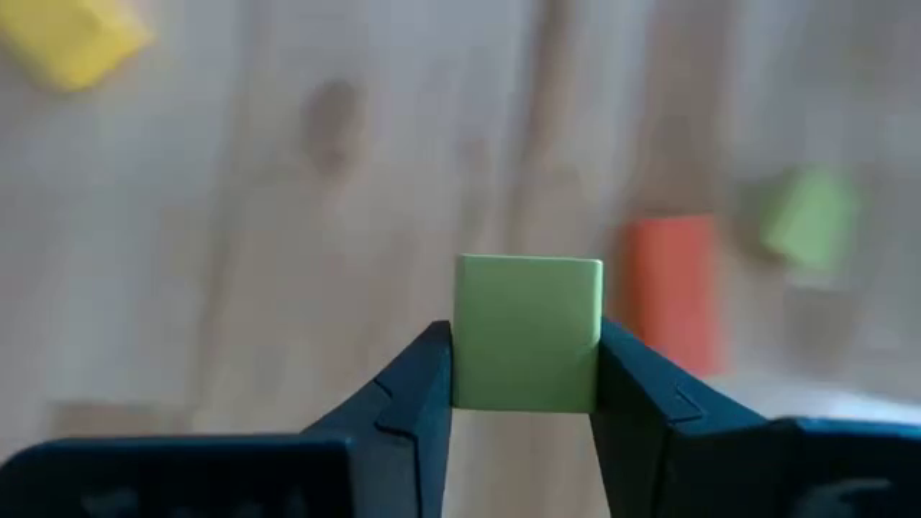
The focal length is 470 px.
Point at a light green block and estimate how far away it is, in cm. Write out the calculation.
Pixel: (525, 325)
Edge pixels: (523, 410), (529, 258)
Size in pixels = √((529 - 523)² + (410 - 258)²) = 152 px
Physical size ≈ 2.9 cm
Distance = focal length · physical size / size in pixels = 470 · 2.9 / 152 = 9.0 cm
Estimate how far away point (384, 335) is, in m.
0.16
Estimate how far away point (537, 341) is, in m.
0.09
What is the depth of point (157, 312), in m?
0.14
